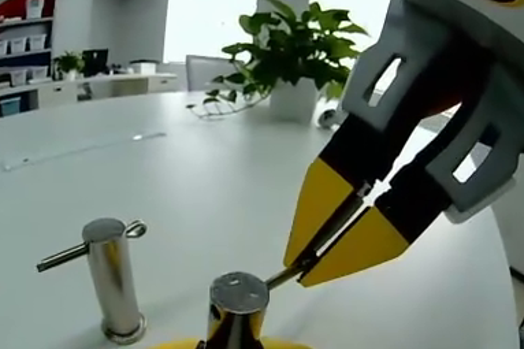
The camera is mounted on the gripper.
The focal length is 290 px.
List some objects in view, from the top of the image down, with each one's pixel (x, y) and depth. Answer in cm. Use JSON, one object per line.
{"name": "green potted plant", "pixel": [69, 65], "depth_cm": 258.8}
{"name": "gray mesh chair", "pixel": [201, 71], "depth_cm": 153.6}

